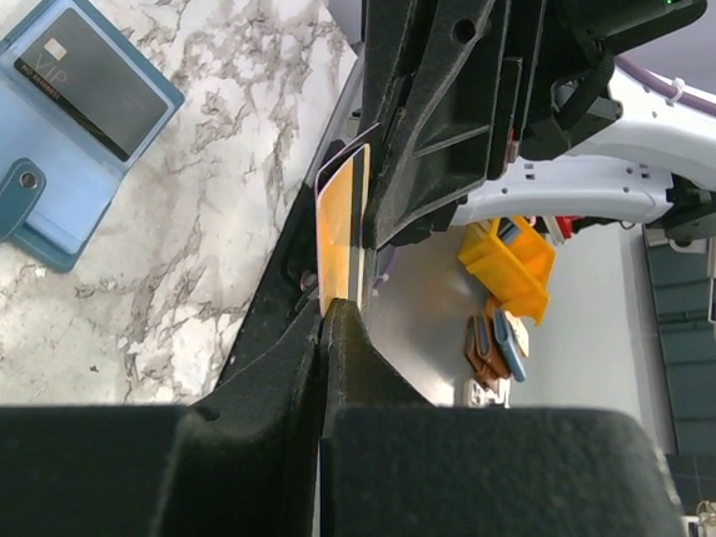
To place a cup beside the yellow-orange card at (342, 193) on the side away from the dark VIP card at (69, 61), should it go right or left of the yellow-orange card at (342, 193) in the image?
right

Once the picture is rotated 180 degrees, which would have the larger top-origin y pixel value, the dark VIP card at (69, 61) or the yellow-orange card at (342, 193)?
the dark VIP card

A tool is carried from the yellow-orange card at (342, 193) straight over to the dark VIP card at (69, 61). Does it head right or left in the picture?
left

